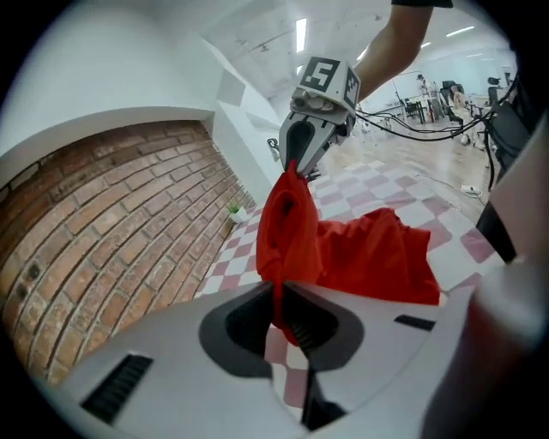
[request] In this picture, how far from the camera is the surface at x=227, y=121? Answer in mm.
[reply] approximately 711 mm
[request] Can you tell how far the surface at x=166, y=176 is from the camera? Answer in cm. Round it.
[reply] approximately 45 cm
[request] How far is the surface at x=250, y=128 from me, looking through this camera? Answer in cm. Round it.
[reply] approximately 98 cm
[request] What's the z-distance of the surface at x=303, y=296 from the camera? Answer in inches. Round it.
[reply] approximately 3 in
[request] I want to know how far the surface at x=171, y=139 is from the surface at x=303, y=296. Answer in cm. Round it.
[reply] approximately 82 cm
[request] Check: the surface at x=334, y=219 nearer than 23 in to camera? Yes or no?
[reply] yes
